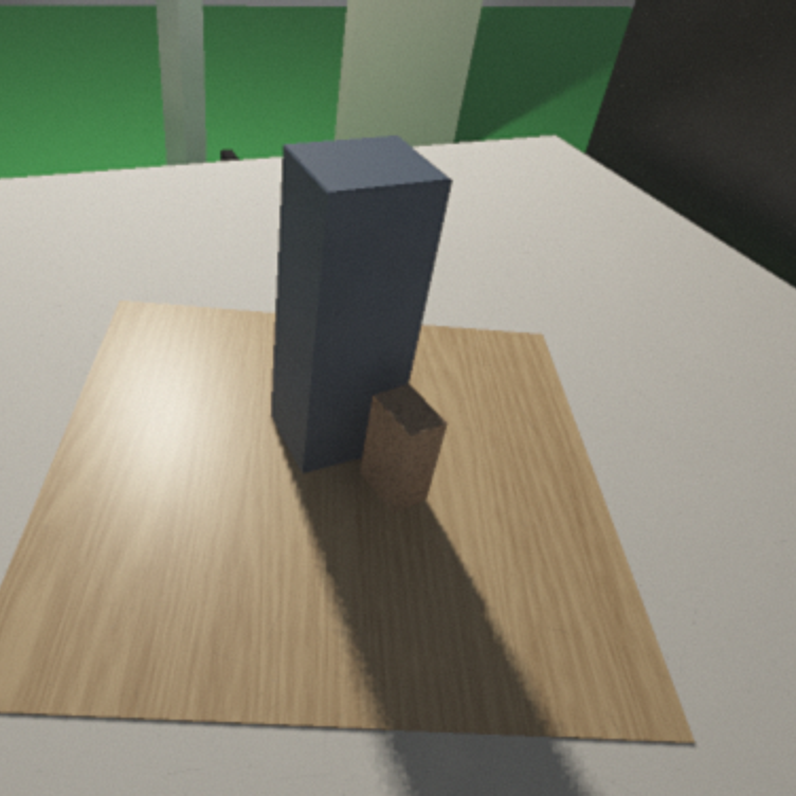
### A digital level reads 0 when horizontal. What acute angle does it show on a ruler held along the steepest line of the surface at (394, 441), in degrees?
around 90°

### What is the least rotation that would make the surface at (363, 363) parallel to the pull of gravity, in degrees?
around 0°

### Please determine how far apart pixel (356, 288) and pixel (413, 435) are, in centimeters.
around 7.5 cm

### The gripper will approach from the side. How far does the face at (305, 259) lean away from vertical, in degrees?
around 0°

